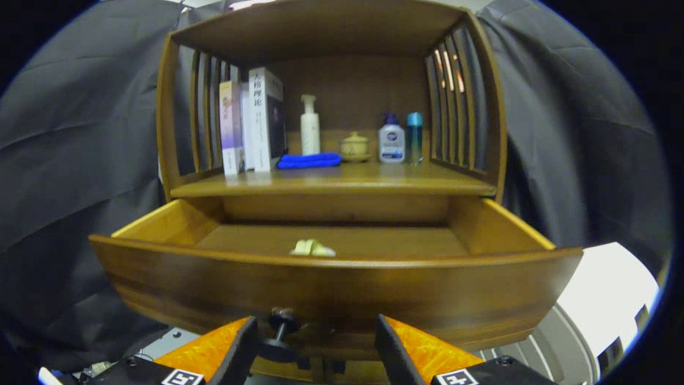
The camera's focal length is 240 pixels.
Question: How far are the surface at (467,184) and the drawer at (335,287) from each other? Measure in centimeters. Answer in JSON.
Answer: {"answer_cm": 28.1}

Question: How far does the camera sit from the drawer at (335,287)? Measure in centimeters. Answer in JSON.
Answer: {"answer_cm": 13.5}

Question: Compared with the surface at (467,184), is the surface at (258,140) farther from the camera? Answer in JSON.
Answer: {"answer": true}

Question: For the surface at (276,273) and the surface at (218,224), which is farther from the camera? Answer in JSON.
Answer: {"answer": "surface at (218,224)"}

